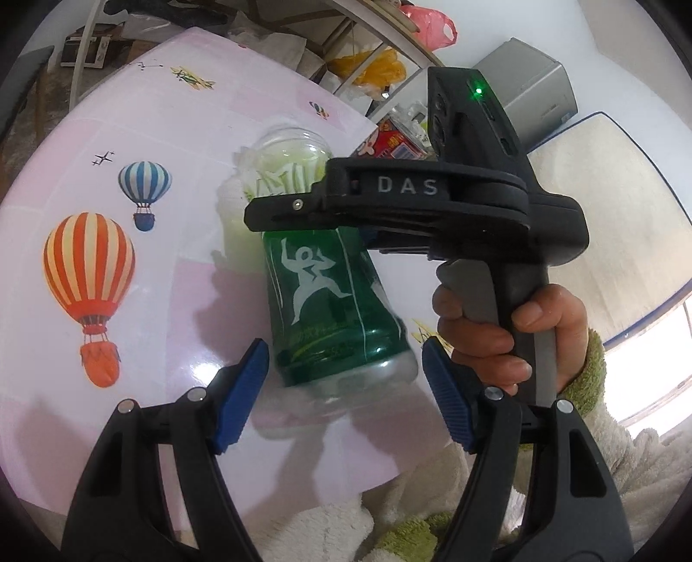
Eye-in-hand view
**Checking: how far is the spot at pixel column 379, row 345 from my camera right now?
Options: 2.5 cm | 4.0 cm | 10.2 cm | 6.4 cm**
10.2 cm

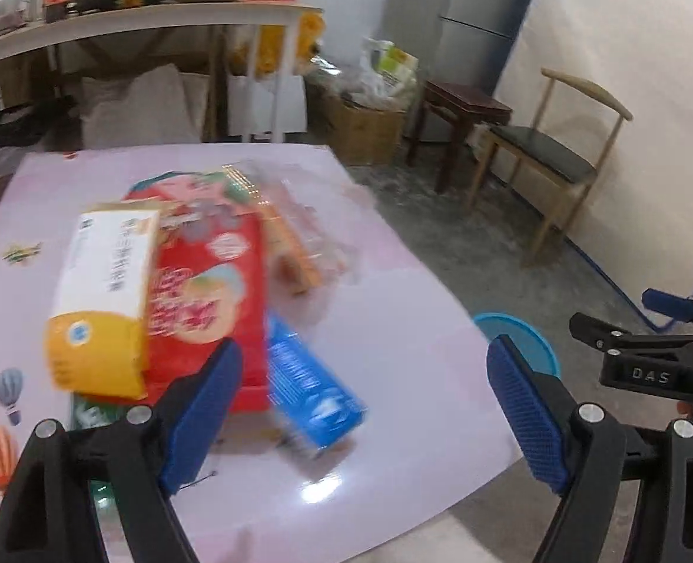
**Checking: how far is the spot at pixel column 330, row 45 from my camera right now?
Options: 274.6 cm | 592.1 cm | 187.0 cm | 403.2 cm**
187.0 cm

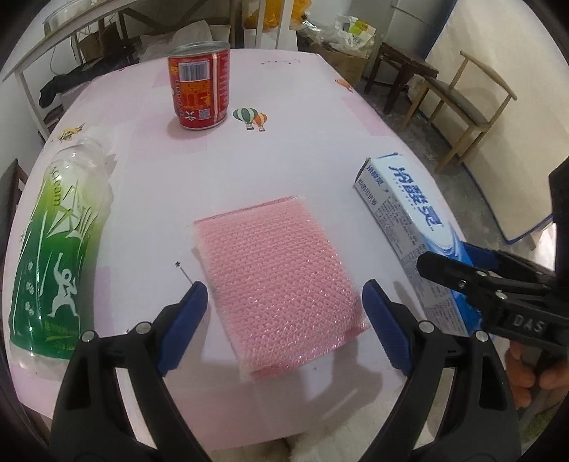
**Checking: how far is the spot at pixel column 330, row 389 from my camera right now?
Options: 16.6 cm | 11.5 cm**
11.5 cm

